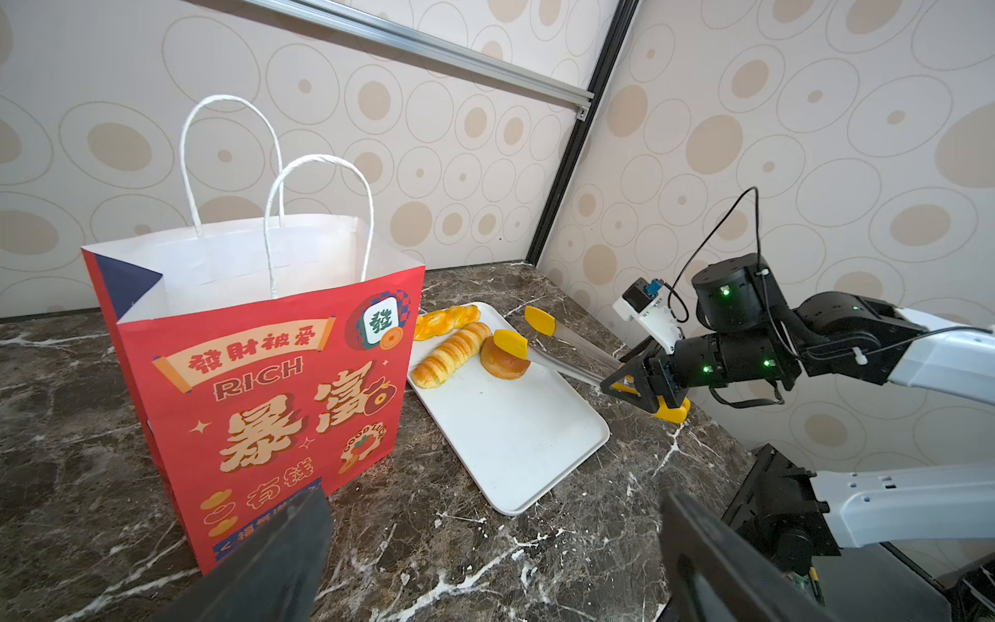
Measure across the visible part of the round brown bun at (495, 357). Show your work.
Physical span: about 8.6 cm
Edge pixels: (481, 348), (521, 375)
Span in pixels = sqrt((521 - 481)^2 + (375 - 348)^2) = 48 px
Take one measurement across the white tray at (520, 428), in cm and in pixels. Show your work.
Physical span: about 24.5 cm
Edge pixels: (475, 356), (559, 480)
Span in pixels = sqrt((559 - 475)^2 + (480 - 356)^2) = 150 px
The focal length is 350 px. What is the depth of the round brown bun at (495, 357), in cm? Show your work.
Distance from the camera = focal length * physical span / span in pixels = 350 * 8.6 / 48 = 62.7 cm
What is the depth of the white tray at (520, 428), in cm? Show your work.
Distance from the camera = focal length * physical span / span in pixels = 350 * 24.5 / 150 = 57.2 cm
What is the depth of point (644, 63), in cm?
79.0
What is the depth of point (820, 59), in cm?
57.9
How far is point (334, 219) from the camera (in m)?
0.347
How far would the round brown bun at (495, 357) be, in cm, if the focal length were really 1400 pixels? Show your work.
Distance from the camera = focal length * physical span / span in pixels = 1400 * 8.6 / 48 = 250.8 cm
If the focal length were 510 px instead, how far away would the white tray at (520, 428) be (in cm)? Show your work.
Distance from the camera = focal length * physical span / span in pixels = 510 * 24.5 / 150 = 83.3 cm
